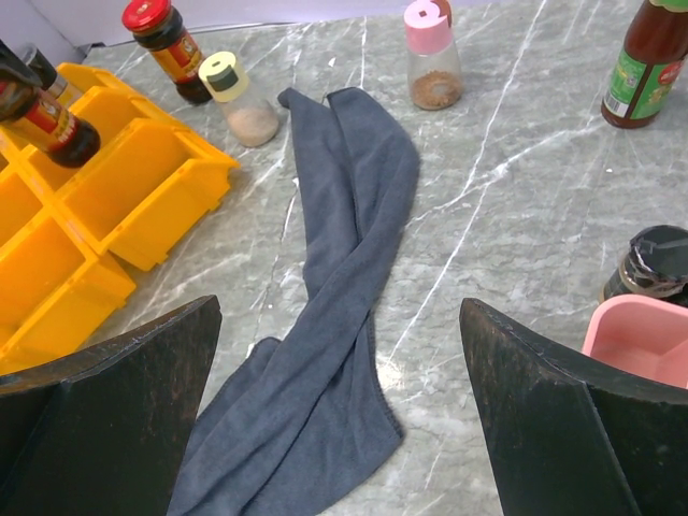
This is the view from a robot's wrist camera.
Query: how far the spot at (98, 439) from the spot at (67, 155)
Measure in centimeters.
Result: 53.5
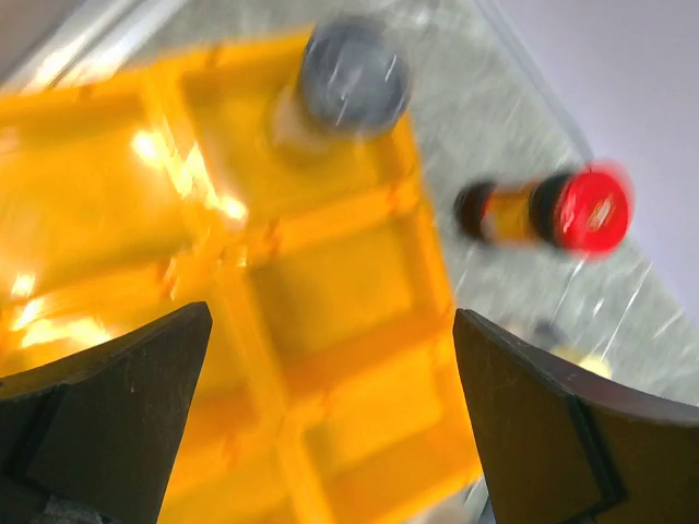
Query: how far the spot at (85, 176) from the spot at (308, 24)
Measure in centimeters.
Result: 20.7
